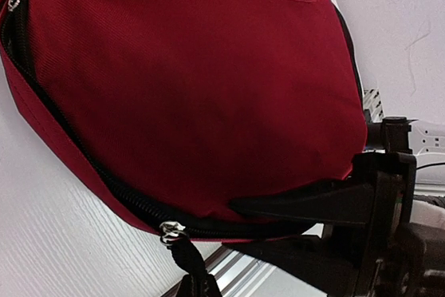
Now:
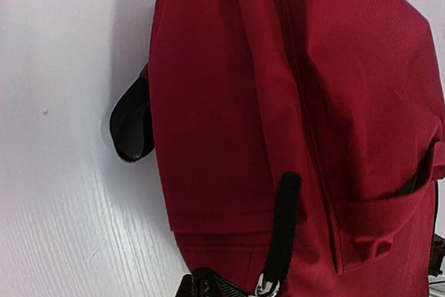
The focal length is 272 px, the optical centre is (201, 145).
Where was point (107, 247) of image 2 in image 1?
[7, 150]
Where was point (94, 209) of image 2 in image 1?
out of view
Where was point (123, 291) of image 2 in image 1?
[34, 198]
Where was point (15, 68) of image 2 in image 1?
out of view
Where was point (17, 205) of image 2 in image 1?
out of view
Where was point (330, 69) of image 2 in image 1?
out of view
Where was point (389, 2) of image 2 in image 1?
out of view
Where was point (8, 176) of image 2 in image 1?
out of view
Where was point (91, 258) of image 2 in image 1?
out of view
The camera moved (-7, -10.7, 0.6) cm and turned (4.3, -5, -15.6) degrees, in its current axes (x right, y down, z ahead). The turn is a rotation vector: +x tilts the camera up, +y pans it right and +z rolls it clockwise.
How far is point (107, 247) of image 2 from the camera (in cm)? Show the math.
Match in image 1: (7, 150)
Lens distortion: too large to triangulate
Depth ≈ 20.4 cm
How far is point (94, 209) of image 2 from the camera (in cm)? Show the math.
Match in image 1: out of view, so can't triangulate
Depth ≈ 19.7 cm
